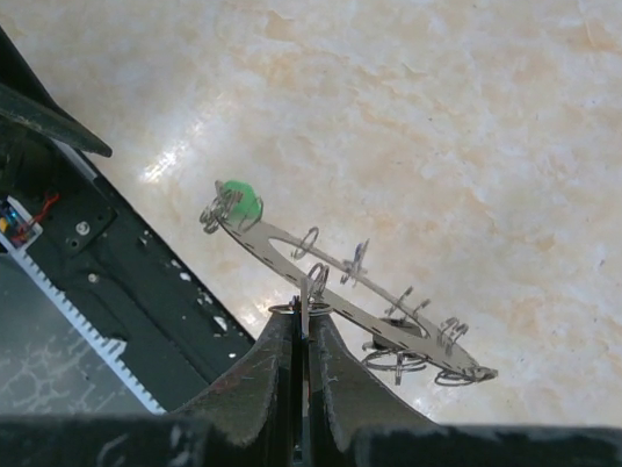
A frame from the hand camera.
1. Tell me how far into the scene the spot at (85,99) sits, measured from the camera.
0.548 m.
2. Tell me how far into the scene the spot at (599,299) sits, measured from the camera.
0.482 m.
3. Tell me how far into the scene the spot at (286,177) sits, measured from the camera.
0.520 m.
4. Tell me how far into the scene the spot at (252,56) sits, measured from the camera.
0.530 m.
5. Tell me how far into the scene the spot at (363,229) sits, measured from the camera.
0.509 m.
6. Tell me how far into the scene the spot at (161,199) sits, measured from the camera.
0.533 m.
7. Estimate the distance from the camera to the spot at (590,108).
0.492 m.
